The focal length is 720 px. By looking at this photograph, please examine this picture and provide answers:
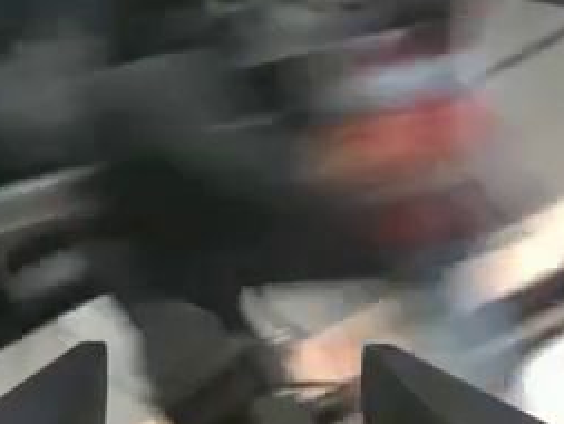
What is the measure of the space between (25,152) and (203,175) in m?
0.04

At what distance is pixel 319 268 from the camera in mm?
155

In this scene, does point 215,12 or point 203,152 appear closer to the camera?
point 203,152

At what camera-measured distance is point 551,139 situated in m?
2.49

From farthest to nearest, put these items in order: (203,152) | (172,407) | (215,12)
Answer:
(172,407)
(215,12)
(203,152)

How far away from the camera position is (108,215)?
165 mm

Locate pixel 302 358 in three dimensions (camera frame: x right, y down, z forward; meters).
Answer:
(0.017, 0.144, 0.720)

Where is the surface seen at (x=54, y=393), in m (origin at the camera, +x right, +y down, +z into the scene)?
(-0.027, 0.021, 0.081)

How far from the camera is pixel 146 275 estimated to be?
170 millimetres

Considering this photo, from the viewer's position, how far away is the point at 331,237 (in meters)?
0.15

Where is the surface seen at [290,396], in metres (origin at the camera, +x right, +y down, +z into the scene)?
(0.006, 0.160, 0.633)

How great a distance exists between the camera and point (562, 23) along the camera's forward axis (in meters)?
3.20

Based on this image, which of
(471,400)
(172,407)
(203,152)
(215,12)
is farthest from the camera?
(172,407)

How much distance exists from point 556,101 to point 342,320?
2201 millimetres

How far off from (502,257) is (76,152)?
0.61m

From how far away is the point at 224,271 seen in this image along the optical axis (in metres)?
0.16

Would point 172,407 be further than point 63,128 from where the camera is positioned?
Yes

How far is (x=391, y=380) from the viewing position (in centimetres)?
9.6

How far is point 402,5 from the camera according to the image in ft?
0.74

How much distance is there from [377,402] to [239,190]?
6.8cm

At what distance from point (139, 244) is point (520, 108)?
2761mm

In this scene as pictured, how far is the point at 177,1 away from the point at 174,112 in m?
0.05
